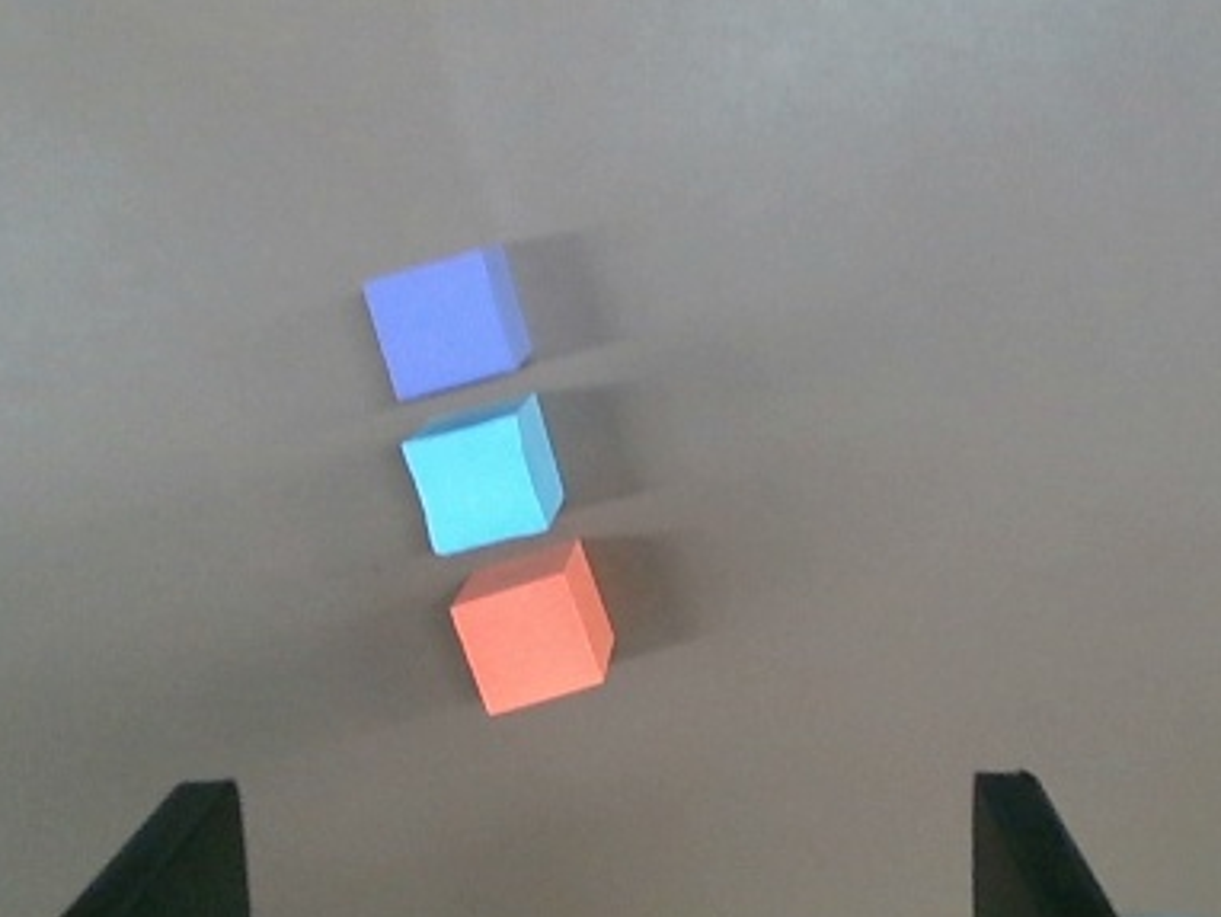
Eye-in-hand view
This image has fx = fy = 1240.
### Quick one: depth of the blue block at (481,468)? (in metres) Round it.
~0.60 metres.

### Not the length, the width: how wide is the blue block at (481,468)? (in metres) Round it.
~0.07 metres.

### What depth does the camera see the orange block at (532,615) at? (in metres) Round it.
~0.62 metres.

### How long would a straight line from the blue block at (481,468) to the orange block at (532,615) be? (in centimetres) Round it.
~8 centimetres.

